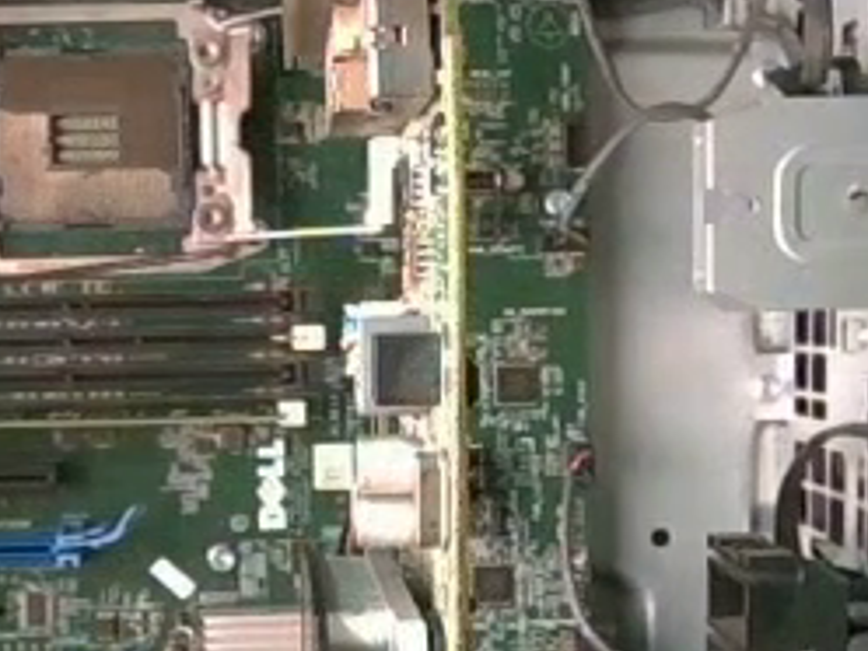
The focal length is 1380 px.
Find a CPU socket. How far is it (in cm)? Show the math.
Position in the image: (85, 145)
Edges: (78, 5), (78, 267)
Size in pixels = 267 - 5 = 262 px
True size ≈ 7.4 cm
Depth = focal length * true size / size in pixels = 1380 * 7.4 / 262 = 39.0 cm
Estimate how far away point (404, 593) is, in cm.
14.9
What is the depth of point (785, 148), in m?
0.317
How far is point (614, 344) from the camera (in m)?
0.415
